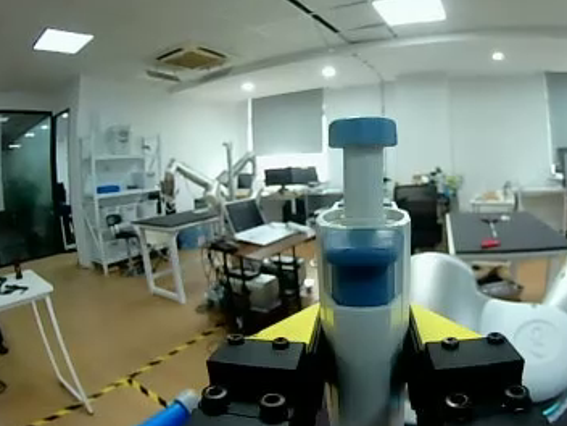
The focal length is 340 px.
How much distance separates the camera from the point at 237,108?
251.84 inches

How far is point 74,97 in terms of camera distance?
4.070m

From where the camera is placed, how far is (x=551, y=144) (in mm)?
3772

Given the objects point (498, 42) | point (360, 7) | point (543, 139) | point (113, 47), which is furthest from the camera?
point (543, 139)

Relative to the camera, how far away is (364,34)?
130.53 inches

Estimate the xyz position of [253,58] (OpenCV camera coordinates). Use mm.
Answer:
(-465, -1994, 4194)

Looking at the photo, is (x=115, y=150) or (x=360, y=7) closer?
(x=360, y=7)

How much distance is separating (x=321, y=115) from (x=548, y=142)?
12.128 ft

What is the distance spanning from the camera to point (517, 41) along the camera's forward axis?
2.736 meters

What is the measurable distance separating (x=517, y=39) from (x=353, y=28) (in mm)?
1824

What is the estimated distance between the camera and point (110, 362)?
80.23 inches

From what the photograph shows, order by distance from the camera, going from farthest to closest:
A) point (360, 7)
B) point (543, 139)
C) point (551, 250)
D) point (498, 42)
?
point (543, 139)
point (498, 42)
point (360, 7)
point (551, 250)

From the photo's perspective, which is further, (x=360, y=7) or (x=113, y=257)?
(x=113, y=257)

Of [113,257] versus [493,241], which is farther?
[113,257]

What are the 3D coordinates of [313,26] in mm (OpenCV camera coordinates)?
(232, -1888, 3121)

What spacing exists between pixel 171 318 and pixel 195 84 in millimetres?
3516

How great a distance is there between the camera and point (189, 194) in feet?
17.870

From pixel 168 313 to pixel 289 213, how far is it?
10.033 feet

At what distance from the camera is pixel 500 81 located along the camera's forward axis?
4033 mm

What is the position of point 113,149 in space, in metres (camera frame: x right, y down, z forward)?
(-2.442, -0.807, 4.355)

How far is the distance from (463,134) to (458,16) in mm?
2238

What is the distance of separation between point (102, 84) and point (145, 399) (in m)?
4.243

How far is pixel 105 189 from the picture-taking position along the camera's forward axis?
413.0cm
